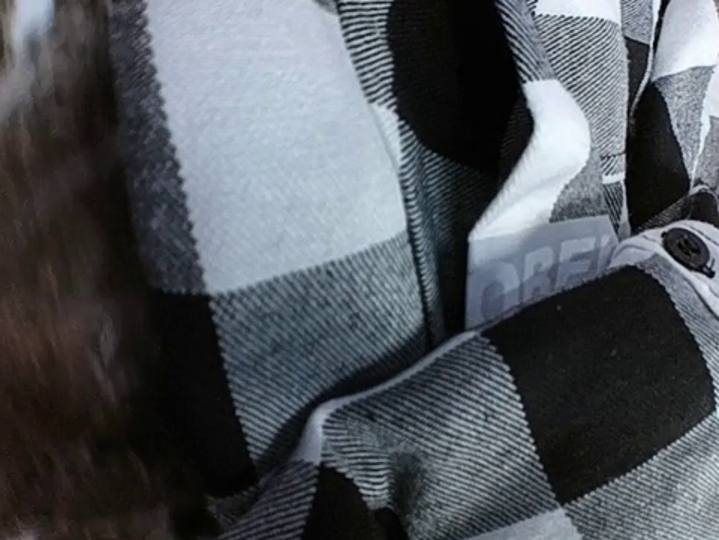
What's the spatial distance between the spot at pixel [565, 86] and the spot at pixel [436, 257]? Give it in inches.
Close to 1.8 inches.
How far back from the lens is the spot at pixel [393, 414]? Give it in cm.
Roughly 8.0 centimetres.
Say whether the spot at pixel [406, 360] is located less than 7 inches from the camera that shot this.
yes
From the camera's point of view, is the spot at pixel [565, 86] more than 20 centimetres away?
no
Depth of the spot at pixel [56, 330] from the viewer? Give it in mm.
63 millimetres, roughly.
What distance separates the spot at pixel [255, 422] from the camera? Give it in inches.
3.0 inches or so.
